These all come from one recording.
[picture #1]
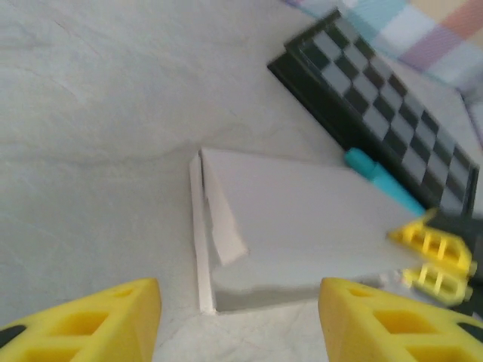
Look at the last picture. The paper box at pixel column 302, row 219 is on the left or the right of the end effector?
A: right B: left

A

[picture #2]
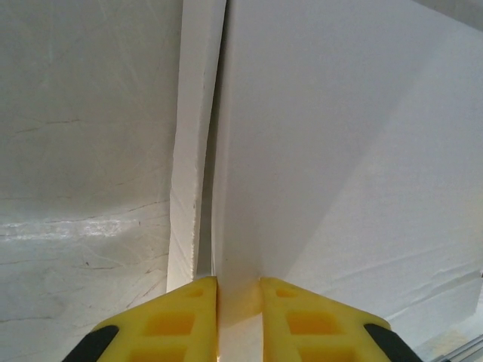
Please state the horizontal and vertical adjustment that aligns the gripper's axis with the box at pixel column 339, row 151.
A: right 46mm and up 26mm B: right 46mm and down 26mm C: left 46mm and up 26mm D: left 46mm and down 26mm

A

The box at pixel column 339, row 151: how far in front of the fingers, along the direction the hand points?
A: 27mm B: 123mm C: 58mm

C

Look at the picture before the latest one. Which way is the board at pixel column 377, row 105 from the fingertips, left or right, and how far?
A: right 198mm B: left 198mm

A

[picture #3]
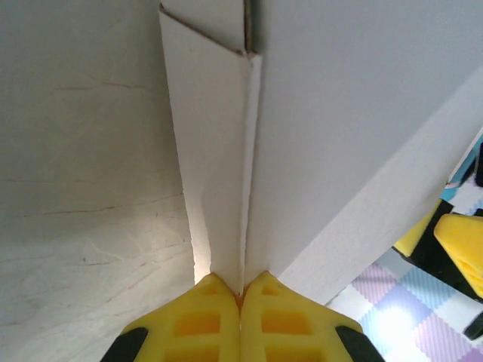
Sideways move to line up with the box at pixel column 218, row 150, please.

Left 5mm.

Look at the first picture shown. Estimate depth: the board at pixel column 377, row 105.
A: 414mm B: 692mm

A

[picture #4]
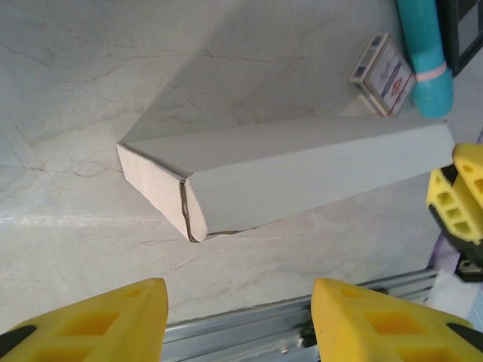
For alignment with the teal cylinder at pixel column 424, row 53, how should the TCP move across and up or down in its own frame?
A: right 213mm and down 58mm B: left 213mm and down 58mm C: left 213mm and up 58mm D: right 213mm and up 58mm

D

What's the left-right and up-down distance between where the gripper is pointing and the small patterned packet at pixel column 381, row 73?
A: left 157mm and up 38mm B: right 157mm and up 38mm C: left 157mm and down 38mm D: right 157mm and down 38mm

B

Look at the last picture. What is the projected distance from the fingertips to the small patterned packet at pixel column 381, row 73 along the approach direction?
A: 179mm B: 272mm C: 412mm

B

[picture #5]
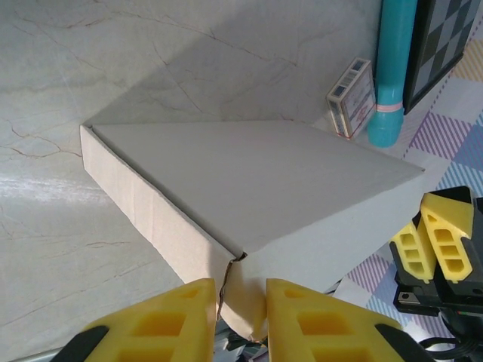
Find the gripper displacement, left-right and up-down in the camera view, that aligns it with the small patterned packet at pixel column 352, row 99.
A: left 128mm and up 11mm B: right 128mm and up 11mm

B

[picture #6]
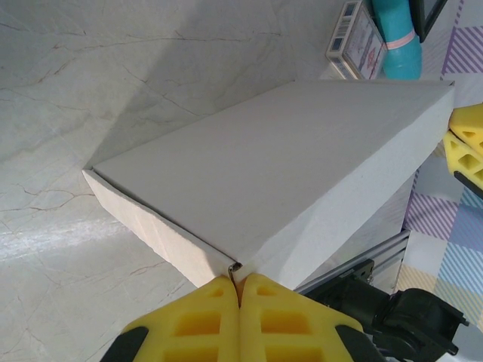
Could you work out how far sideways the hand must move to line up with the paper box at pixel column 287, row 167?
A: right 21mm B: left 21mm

A

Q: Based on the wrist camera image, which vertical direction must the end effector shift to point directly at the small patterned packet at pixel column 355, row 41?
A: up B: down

A

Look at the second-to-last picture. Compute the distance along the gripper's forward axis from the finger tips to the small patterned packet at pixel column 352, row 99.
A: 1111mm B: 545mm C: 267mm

C

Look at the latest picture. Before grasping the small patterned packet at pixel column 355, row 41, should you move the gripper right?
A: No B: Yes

B

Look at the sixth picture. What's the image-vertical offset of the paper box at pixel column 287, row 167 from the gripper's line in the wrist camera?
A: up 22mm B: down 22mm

A

